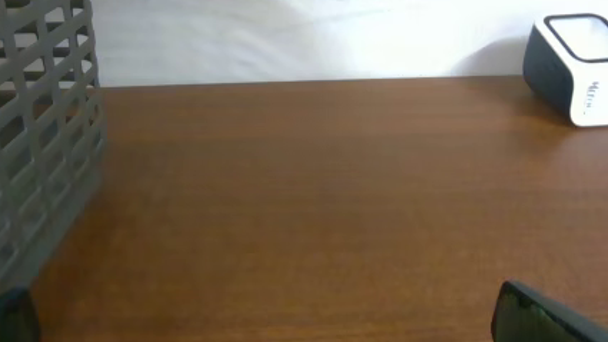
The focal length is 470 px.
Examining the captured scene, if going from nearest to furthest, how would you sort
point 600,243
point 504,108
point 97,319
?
point 97,319, point 600,243, point 504,108

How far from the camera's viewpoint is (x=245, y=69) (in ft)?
2.05

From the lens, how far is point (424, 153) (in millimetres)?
472

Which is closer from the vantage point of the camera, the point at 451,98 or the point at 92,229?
the point at 92,229

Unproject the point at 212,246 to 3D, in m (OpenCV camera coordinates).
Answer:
(-0.071, 0.058, 0.360)

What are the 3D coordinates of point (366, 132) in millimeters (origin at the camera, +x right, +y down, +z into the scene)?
(67, -43, 509)

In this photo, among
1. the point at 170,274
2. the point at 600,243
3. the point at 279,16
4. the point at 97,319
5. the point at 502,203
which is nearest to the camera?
the point at 97,319

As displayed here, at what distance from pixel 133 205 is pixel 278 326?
0.18 meters

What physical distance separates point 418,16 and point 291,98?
195mm

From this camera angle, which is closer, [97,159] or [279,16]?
[97,159]

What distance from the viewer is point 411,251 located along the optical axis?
358mm

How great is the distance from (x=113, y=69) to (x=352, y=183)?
0.39m

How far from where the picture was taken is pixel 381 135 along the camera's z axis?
1.649 ft

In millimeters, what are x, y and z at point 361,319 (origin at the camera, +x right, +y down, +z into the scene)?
(36, 95, 306)

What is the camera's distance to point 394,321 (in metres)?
0.30

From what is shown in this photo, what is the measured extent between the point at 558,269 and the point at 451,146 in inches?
6.70

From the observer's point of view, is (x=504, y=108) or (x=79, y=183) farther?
(x=504, y=108)

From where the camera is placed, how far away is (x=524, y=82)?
0.61 meters

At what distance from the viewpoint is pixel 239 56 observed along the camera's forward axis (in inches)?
24.22

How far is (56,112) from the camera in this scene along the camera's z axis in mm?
317

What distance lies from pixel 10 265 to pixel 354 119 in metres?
0.37

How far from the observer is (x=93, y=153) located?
1.314 ft

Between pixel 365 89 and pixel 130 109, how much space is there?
0.30 metres
